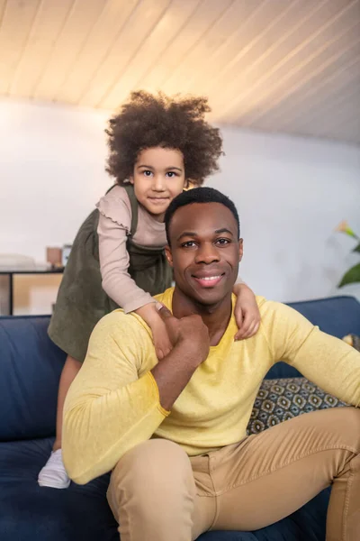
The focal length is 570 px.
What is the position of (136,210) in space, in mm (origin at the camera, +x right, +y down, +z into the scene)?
(-143, -196, 1861)

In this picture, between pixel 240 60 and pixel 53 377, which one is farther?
pixel 240 60

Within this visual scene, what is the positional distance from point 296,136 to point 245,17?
2043 mm

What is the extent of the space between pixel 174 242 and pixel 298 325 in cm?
39

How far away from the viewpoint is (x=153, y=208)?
1.83 metres

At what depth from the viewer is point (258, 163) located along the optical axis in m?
5.12

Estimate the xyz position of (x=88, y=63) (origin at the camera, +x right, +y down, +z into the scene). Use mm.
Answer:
(-601, -1360, 3752)

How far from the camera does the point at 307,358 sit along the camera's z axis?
4.75 feet

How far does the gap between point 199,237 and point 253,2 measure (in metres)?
2.29

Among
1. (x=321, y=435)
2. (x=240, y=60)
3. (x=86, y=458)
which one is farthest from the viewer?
(x=240, y=60)

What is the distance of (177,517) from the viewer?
3.56 feet

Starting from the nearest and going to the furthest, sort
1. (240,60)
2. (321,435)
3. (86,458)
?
1. (86,458)
2. (321,435)
3. (240,60)

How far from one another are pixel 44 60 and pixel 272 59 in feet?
4.99

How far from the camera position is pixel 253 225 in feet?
16.8

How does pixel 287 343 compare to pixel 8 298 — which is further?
pixel 8 298

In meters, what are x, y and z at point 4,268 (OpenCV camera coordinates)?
(-1.18, -0.02, 3.82)

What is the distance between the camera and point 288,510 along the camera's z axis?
140cm

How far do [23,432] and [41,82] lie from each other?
9.03 feet

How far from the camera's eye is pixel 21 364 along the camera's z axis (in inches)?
79.2

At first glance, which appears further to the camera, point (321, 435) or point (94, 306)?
point (94, 306)

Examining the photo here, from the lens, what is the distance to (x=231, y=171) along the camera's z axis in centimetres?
500

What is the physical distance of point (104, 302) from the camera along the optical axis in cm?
199

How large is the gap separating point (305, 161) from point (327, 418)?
4.30 m
